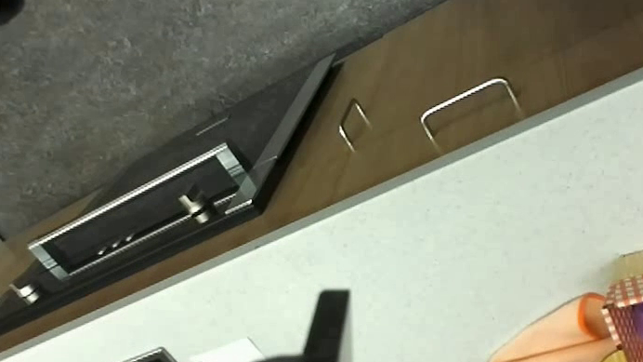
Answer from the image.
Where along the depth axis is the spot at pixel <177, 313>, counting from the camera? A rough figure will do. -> 0.84 m
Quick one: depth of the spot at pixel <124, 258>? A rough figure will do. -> 1.06 m
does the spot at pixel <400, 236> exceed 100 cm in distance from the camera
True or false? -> False
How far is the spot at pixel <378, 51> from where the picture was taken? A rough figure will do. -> 1.32 m
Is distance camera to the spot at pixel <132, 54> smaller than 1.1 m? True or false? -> False
